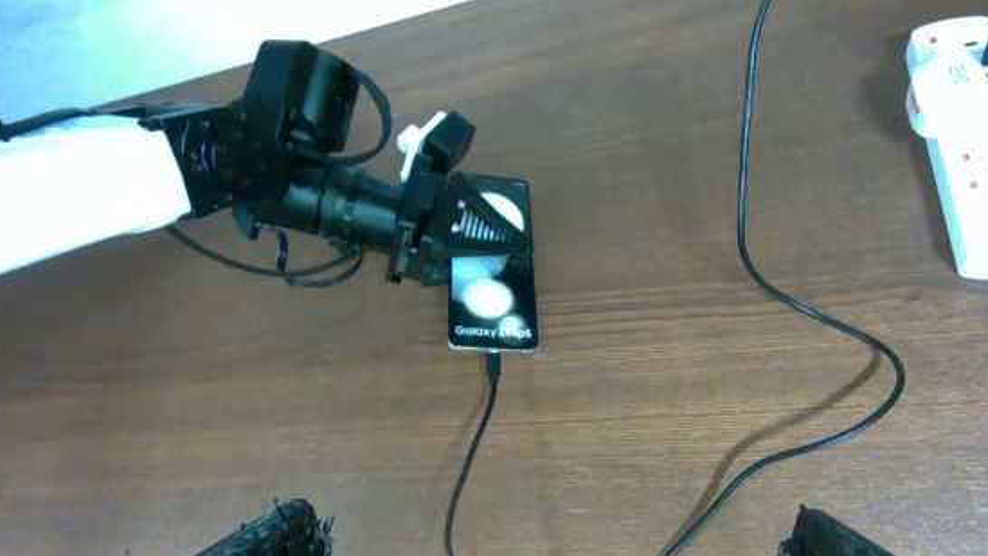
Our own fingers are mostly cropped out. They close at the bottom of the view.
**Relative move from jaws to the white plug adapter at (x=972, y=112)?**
279 millimeters to the right; 37 millimeters up; 347 millimeters forward

